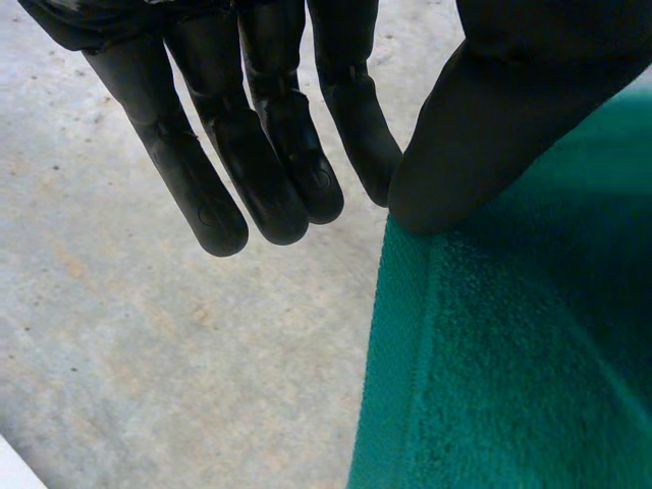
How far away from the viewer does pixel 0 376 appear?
23.46 inches

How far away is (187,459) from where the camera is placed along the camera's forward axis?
0.627m

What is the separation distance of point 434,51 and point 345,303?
543mm

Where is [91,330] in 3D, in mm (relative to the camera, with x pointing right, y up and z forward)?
(-372, -131, 626)

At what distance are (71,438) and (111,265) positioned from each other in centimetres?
26.8

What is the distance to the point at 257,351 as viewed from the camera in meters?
0.668

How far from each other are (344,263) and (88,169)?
46.0 centimetres

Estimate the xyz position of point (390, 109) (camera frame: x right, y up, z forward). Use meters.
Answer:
(0.124, 0.269, 0.776)

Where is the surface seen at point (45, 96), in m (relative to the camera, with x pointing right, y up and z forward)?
(-0.470, 0.253, 0.661)

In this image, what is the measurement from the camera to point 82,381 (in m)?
0.614

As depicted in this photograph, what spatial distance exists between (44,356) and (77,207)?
238mm

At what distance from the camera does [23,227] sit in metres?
0.629

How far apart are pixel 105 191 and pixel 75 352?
263mm

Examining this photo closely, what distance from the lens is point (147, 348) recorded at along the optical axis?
0.637 m

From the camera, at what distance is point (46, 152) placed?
650 mm

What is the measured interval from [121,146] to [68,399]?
414 mm

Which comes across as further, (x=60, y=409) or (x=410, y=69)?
(x=410, y=69)

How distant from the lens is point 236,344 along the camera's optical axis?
2.178 ft

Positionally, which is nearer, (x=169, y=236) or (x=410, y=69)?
(x=169, y=236)

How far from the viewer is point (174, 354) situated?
644 mm

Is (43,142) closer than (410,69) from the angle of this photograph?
Yes
